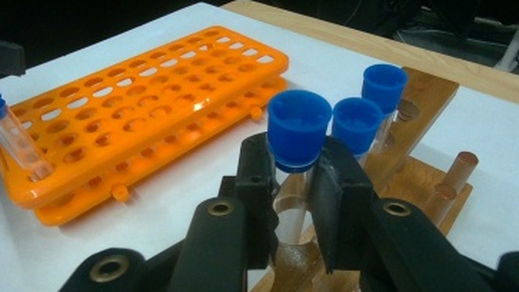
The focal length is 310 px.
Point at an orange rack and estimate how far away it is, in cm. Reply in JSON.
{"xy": [112, 126], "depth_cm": 23.5}
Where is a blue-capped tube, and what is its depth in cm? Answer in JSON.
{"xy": [299, 108], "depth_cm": 7.5}
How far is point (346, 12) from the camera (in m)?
1.453
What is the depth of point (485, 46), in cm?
162.5
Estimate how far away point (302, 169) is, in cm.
8.3
